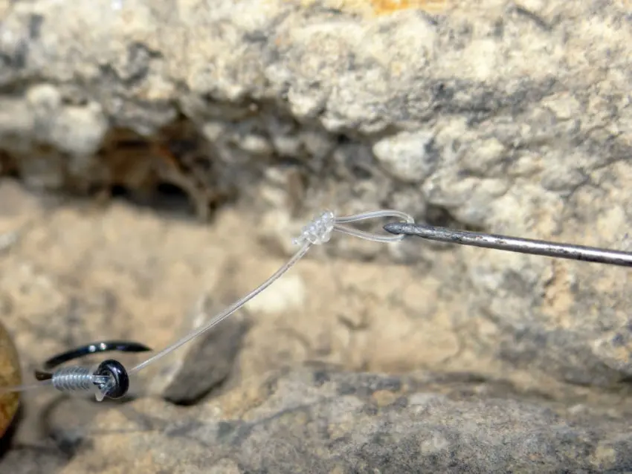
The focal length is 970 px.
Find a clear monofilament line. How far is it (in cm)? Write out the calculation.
Position in the image: (305, 241)
Edges: (129, 372), (399, 212)
Size in the image = √((399 − 129)² + (372 − 212)²) = 314 px
Physical size ≈ 3.1 cm
Depth = focal length × physical size ÷ size in the image = 970 × 3.1 ÷ 314 = 9.6 cm
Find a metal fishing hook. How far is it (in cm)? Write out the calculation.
Position in the image: (87, 377)
Edges: (35, 377), (149, 350)
Size in the image = √((149 − 35)² + (377 − 350)²) = 117 px
Physical size ≈ 1.1 cm
Depth = focal length × physical size ÷ size in the image = 970 × 1.1 ÷ 117 = 9.1 cm
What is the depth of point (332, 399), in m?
0.09
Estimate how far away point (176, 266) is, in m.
0.12
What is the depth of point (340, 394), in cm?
9.4
